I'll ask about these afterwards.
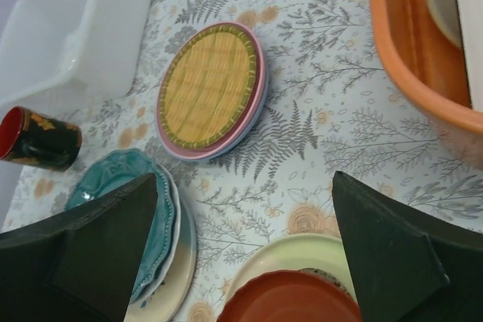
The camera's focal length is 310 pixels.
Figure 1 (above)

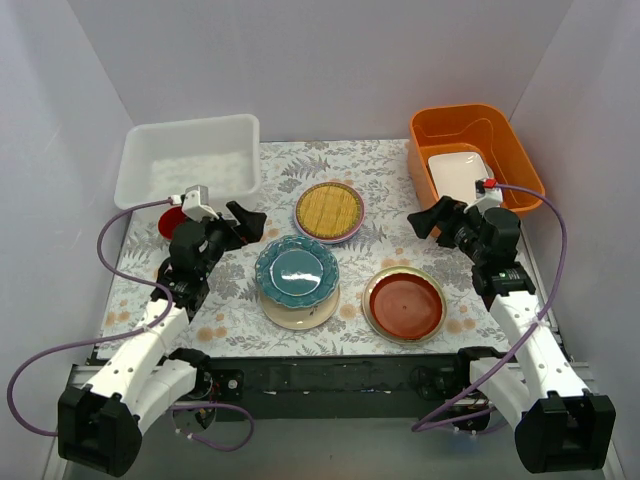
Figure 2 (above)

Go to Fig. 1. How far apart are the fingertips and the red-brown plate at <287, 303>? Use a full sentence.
Measured at the fingertips, my distance to the red-brown plate at <287, 303> is 8.0 inches.
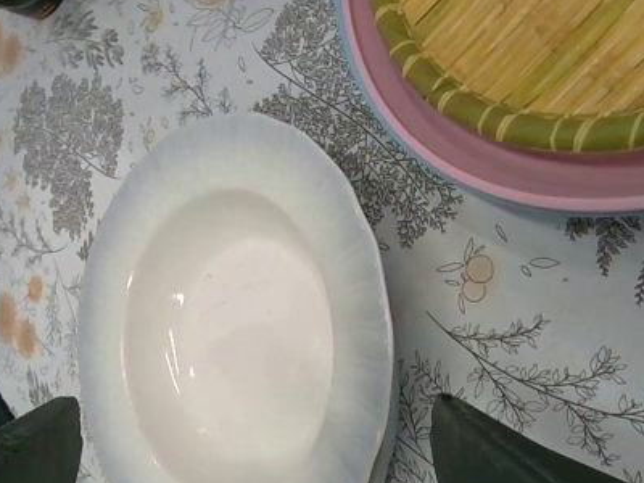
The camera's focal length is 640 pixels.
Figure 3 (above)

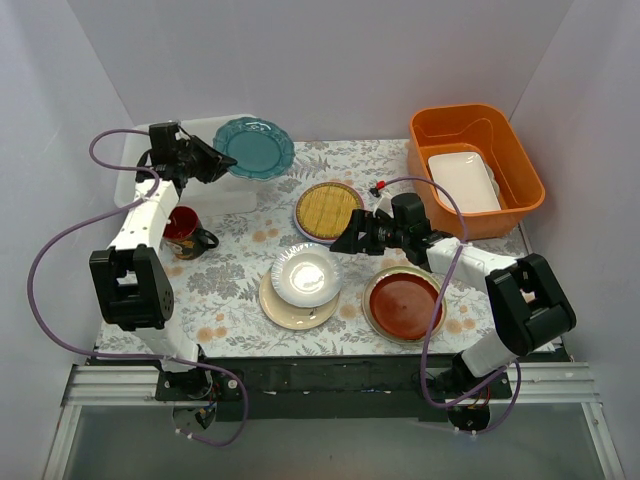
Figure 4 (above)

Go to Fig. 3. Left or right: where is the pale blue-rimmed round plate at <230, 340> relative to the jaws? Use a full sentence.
To reach the pale blue-rimmed round plate at <230, 340>, the hand has to go left.
